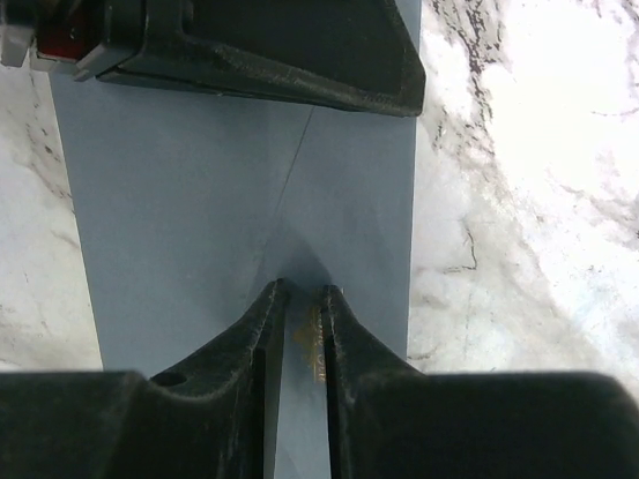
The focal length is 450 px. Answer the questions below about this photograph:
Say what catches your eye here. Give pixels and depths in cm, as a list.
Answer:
- envelope (184, 211): 14.8 cm

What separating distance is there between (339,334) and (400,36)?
0.08m

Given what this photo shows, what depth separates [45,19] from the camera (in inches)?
2.85

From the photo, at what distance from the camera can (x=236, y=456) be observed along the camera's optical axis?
6.9 cm

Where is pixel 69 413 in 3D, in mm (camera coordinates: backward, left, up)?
(-32, 18, -12)

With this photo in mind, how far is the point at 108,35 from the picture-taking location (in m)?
0.06

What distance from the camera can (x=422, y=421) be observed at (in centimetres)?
3.3

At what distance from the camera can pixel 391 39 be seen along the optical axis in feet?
0.37

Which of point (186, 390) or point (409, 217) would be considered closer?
point (186, 390)

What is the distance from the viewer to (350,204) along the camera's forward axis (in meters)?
0.14

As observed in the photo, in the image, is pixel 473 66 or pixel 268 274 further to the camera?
pixel 268 274

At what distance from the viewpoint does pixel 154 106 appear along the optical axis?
139mm

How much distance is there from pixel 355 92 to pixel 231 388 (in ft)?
0.23

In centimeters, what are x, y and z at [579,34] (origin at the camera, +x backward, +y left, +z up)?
(-12.4, -7.3, 5.8)

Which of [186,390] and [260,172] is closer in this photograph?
[186,390]

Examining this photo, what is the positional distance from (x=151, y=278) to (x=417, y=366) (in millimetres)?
97

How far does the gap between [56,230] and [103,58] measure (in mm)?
103

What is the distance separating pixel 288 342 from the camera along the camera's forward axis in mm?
158
